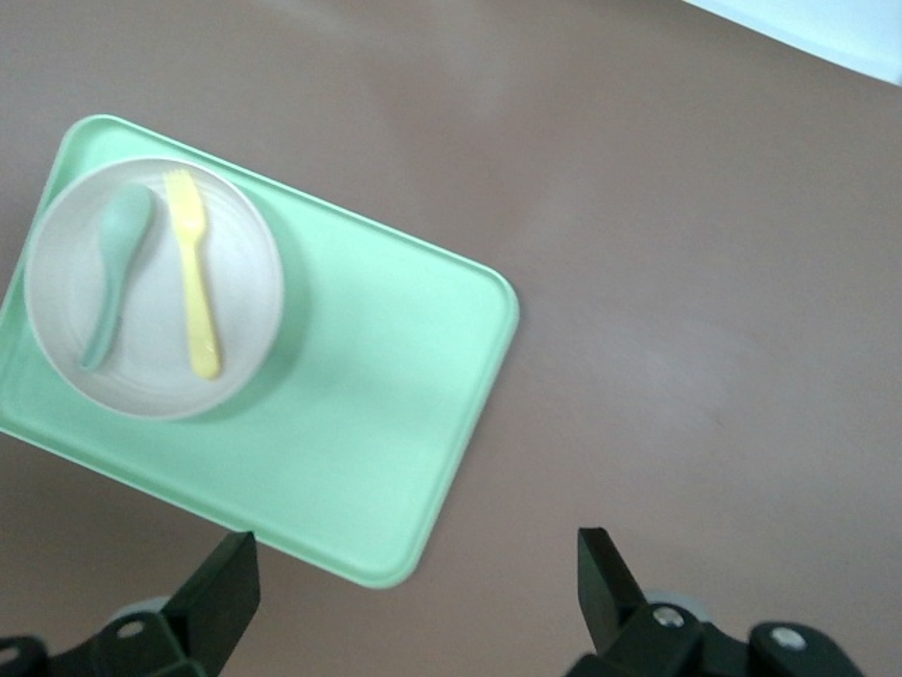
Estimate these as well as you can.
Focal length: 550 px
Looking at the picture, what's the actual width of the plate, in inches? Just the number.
7.3
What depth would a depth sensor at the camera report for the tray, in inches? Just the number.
16.7
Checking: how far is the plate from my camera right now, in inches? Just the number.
16.3
